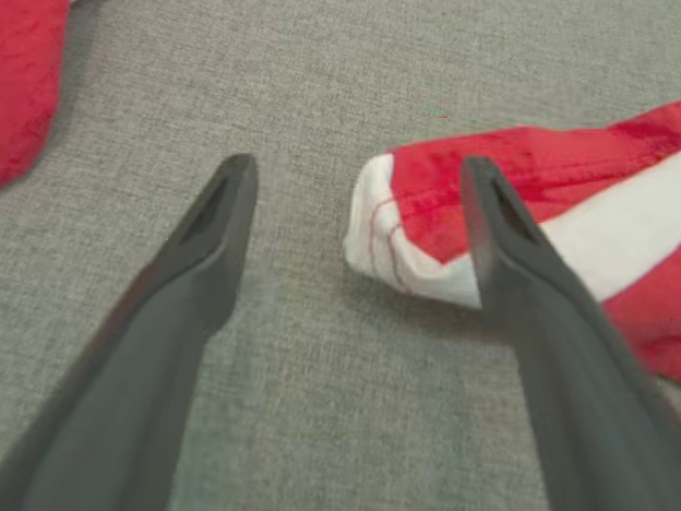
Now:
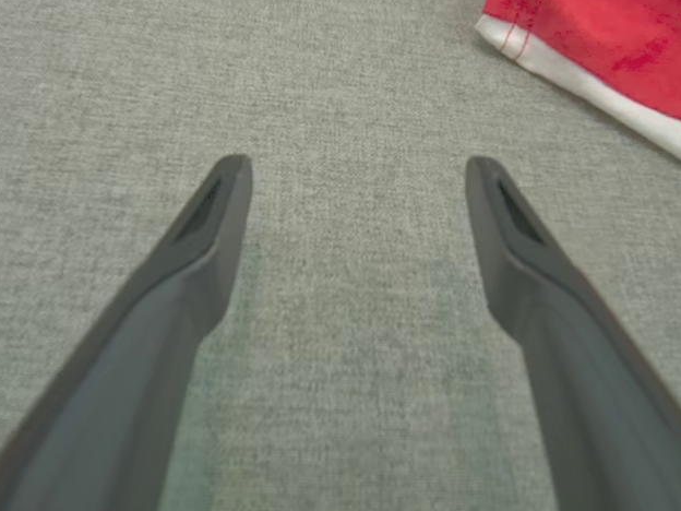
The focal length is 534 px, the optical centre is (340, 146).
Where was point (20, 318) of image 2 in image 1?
[308, 264]
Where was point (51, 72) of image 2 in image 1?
[312, 73]
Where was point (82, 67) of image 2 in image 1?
[335, 71]
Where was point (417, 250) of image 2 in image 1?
hidden
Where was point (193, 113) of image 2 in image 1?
[426, 121]
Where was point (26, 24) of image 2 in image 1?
[288, 31]
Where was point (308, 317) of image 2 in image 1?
hidden
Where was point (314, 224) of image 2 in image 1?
hidden
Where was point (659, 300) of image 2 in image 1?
out of view
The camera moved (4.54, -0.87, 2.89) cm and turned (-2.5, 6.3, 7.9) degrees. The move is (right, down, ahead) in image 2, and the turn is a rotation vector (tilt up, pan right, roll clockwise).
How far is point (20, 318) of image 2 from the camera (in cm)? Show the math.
Same point in image 1: (308, 264)
Lens distortion: small
Corrected for the turn = (308, 264) rotated by (2.5, -6.3, -7.9) degrees = (264, 248)
Parallax in x = 264 - 20 = 244 px
Pixels from centre = 264 - 340 = -76 px
Depth = (focal length * move right - pixels from centre * move ahead) / parallax = (534 * 4.54 - (-76) * 2.89) / 244 = (2424.36 - (-219.64)) / 244 = 2644 / 244 = 10.8 cm
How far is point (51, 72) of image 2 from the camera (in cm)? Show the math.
Same point in image 1: (312, 73)
Lens distortion: small
Corrected for the turn = (312, 73) rotated by (2.5, -6.3, -7.9) degrees = (241, 57)
Parallax in x = 241 - 51 = 190 px
Pixels from centre = 241 - 340 = -99 px
Depth = (focal length * move right - pixels from centre * move ahead) / parallax = (534 * 4.54 - (-99) * 2.89) / 190 = (2424.36 - (-286.11)) / 190 = 2710.47 / 190 = 14.3 cm
